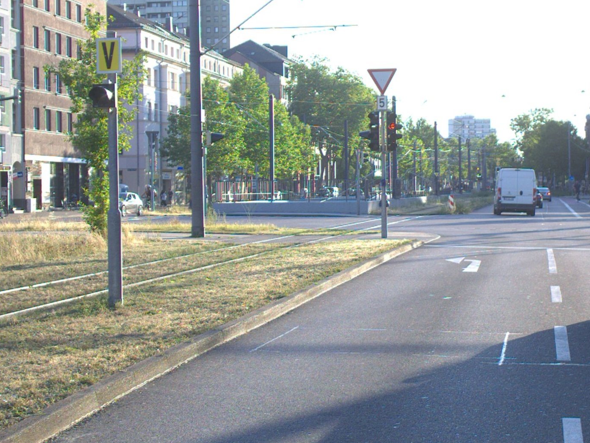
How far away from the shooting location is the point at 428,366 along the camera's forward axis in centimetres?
1228

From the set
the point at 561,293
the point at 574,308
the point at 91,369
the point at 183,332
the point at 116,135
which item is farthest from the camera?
the point at 116,135

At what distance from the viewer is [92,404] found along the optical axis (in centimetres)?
939

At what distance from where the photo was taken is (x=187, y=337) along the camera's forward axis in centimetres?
1343

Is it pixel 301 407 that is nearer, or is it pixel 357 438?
pixel 357 438

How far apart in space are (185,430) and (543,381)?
3.37 meters

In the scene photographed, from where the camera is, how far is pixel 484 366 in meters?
12.4

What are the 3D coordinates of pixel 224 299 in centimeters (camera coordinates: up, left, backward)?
(-94, 86, -1790)

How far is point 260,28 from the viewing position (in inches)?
1613

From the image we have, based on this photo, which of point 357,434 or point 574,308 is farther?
point 574,308

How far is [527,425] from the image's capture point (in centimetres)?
940

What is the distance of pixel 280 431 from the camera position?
908 centimetres

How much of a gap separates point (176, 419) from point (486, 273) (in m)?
15.1

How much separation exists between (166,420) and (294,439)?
41.7 inches

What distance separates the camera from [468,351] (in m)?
13.5

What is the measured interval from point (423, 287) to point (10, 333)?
26.2 ft

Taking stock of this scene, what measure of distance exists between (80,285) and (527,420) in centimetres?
1341

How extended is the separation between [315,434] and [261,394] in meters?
1.69

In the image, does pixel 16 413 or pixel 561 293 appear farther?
pixel 561 293

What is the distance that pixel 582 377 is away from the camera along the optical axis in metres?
11.8

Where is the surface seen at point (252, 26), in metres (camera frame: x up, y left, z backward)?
(5.42, 1.20, -41.02)

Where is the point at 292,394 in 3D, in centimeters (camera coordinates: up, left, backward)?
(-124, 2, -1059)

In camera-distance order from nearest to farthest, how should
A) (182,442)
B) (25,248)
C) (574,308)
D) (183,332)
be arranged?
1. (182,442)
2. (183,332)
3. (574,308)
4. (25,248)
